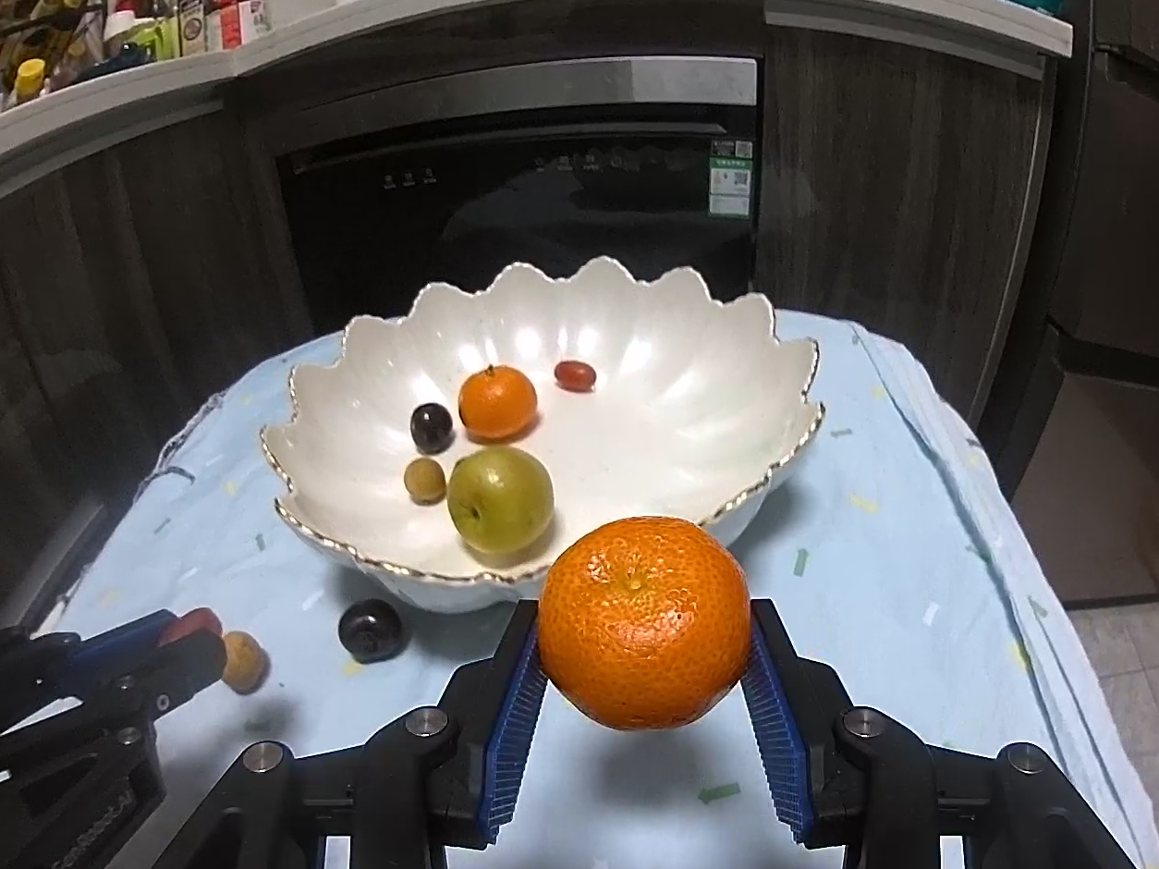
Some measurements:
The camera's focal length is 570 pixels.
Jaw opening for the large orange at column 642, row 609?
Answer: 0.039 m
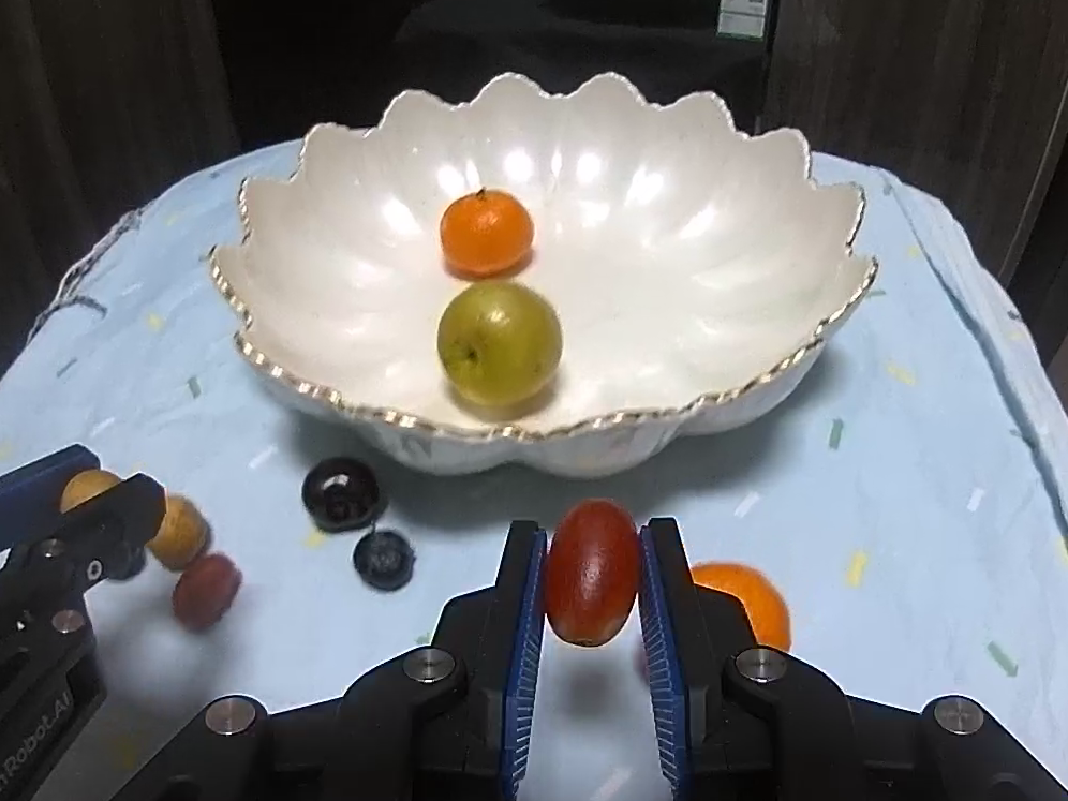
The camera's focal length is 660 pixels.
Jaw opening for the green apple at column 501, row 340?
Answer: 0.047 m
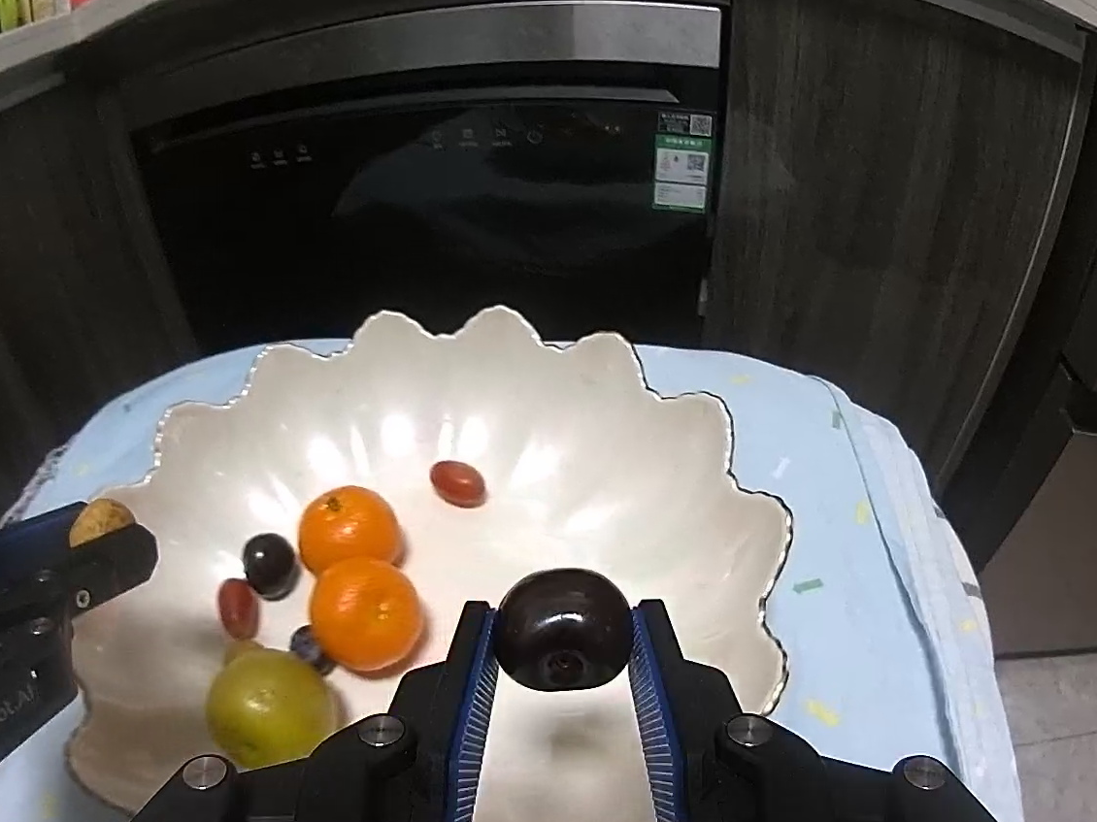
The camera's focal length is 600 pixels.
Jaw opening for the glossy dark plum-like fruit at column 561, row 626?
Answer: 0.027 m
